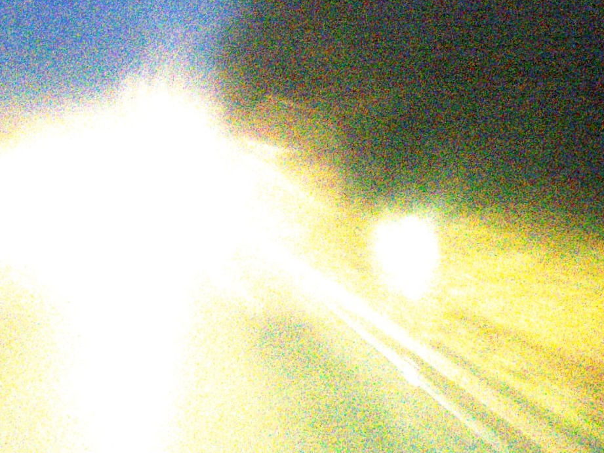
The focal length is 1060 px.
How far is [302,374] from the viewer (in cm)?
861

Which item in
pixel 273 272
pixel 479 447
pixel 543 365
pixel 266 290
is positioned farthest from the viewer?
pixel 273 272

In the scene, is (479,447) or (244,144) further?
(244,144)

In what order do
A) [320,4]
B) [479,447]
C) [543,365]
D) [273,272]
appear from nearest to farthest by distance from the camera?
[479,447] → [543,365] → [273,272] → [320,4]

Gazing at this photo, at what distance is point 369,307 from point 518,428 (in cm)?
606

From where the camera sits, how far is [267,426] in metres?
6.76

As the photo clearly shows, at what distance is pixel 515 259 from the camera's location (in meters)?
12.7

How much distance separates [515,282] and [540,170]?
7153 millimetres

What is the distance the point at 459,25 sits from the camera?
75.1 feet

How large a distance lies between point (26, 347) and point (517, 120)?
1161 cm

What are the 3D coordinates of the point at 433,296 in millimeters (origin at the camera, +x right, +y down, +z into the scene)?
(1540, 784, 12721)

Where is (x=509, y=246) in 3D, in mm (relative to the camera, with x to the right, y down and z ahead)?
(2620, 238, 13714)

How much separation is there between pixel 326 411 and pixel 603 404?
178cm

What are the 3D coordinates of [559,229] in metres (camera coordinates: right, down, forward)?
(3.11, 0.03, 13.18)

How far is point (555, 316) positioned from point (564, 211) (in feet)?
14.6

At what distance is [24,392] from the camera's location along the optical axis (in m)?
7.49

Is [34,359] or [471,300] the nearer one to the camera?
[34,359]

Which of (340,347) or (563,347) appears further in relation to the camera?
(340,347)

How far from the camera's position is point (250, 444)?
656 cm

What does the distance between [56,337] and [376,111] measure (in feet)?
79.3

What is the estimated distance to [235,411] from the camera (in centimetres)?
710

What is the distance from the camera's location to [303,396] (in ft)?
25.7

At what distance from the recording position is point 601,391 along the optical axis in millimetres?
7351
